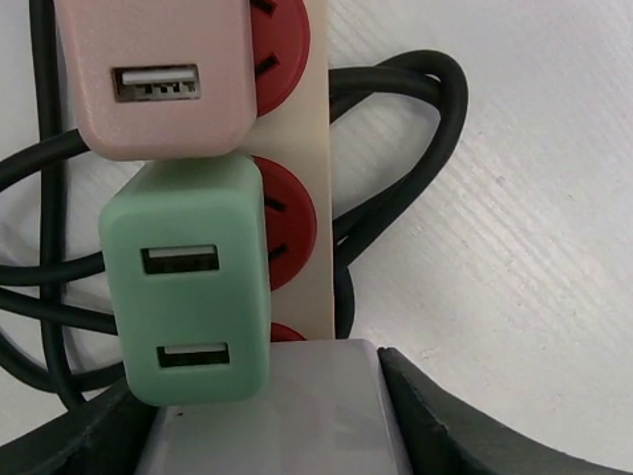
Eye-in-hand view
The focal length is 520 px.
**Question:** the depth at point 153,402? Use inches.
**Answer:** 3.6 in

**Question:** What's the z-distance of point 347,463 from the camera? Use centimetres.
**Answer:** 9.0 cm

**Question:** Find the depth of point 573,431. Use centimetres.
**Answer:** 19.2 cm

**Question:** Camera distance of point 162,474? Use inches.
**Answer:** 3.1 in

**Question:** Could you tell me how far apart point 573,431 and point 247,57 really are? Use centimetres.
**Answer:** 18.6 cm

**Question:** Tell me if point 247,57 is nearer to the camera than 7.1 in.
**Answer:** yep

